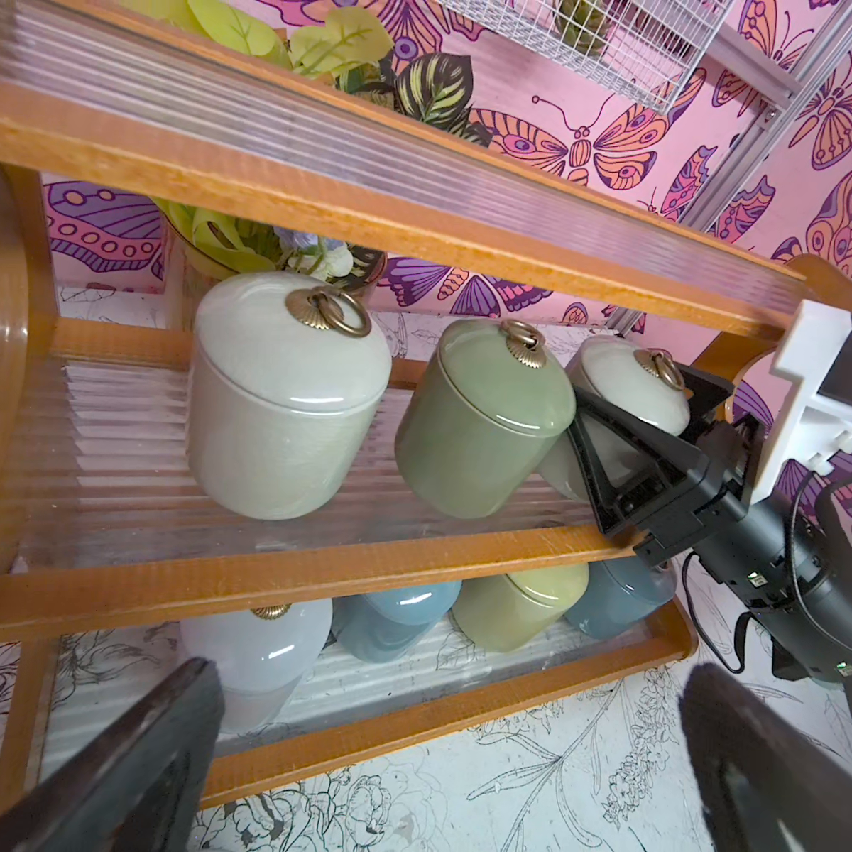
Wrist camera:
What is the true length of the tea canisters at (287, 412), not its size in pixels?
A. 0.096 m B. 0.153 m C. 0.245 m
Answer: A.
Of the two, the tea canisters at (287, 412) and the shelf at (311, 204), which is closest to the camera?
A. the tea canisters B. the shelf
Answer: B.
Compared to 0.2 m, is the tea canisters at (287, 412) wider?
A. No B. Yes
Answer: A.
